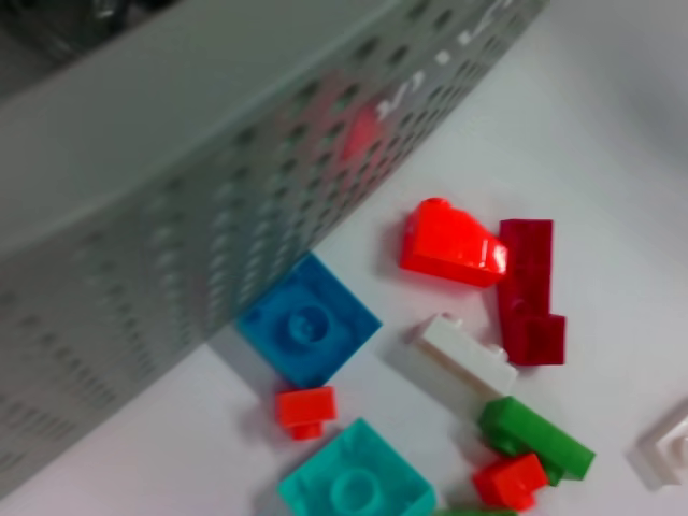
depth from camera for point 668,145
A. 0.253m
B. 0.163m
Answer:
A. 0.253m
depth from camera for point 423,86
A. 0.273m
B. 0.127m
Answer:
B. 0.127m
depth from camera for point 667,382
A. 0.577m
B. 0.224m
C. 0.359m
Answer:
B. 0.224m
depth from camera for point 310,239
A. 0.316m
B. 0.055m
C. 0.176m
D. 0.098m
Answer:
C. 0.176m
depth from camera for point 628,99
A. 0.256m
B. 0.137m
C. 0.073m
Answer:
A. 0.256m
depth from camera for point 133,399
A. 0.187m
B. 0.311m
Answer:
A. 0.187m
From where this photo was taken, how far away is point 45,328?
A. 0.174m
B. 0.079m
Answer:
B. 0.079m
